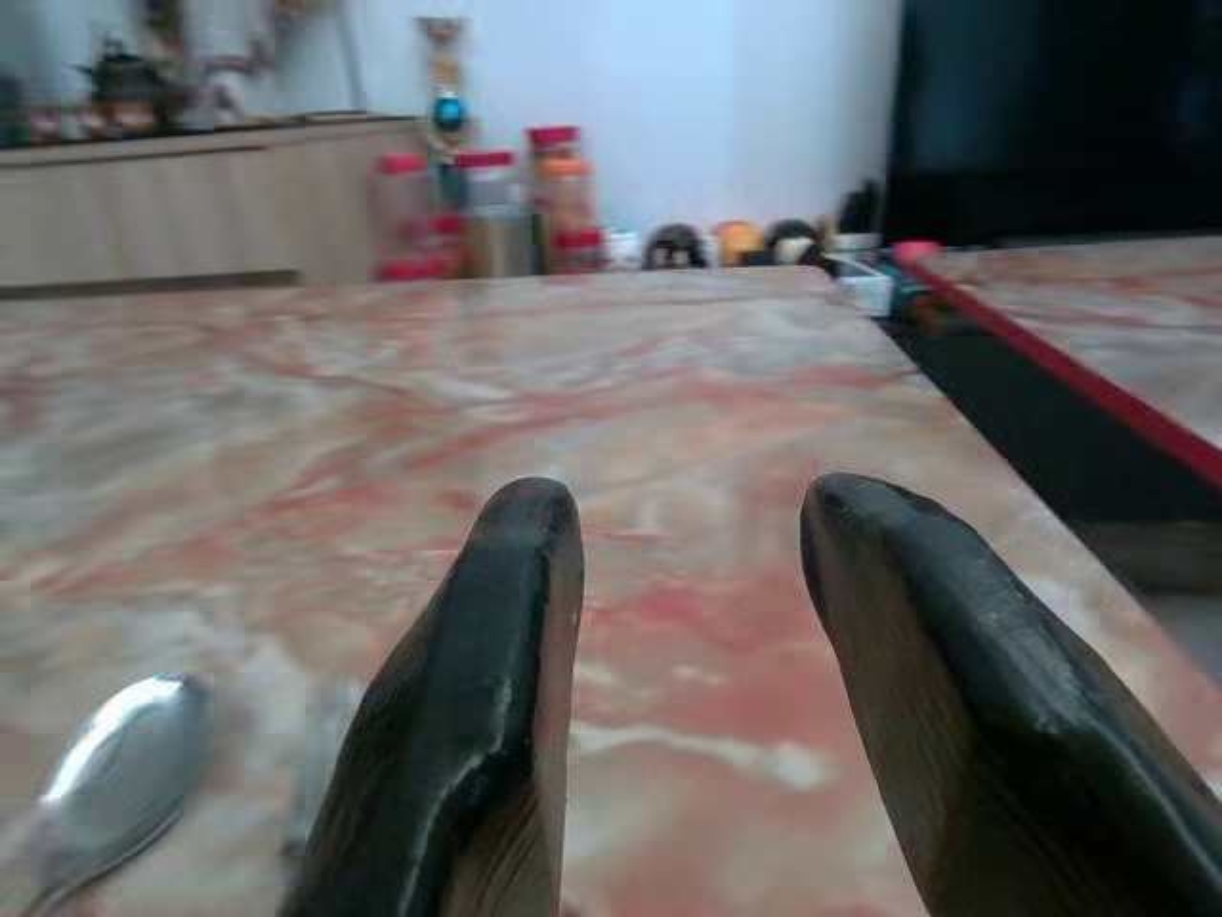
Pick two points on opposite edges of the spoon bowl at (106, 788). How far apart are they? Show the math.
True size ≈ 3.4 cm
Endpoints: (61, 756), (165, 831)
Apparent size = sqrt((165 - 61)^2 + (831 - 756)^2) = 128 px
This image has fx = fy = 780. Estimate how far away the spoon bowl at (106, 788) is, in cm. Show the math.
Depth = focal length * true size / apparent size = 780 * 3.4 / 128 = 20.7 cm
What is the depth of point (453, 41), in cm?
132.8
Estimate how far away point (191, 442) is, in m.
0.45
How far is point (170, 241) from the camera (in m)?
0.95
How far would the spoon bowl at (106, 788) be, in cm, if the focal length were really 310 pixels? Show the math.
Depth = focal length * true size / apparent size = 310 * 3.4 / 128 = 8.2 cm
